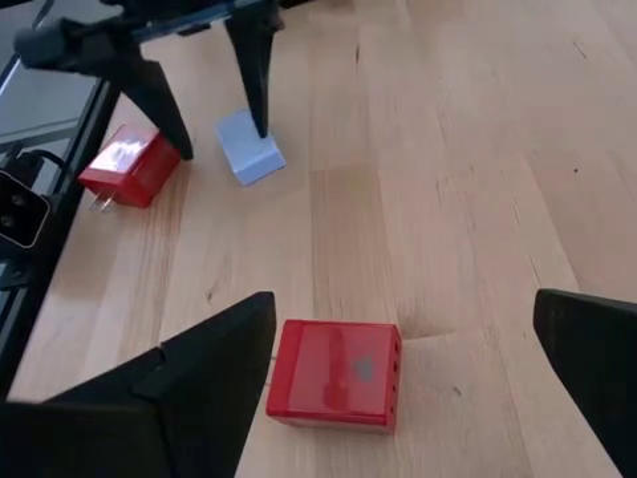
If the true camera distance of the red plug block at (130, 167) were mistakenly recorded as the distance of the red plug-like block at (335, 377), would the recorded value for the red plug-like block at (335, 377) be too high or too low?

too high

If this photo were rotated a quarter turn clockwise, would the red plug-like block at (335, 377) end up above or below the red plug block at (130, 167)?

below

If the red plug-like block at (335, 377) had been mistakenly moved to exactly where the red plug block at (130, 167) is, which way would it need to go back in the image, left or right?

right

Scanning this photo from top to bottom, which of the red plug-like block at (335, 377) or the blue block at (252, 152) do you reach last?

the red plug-like block

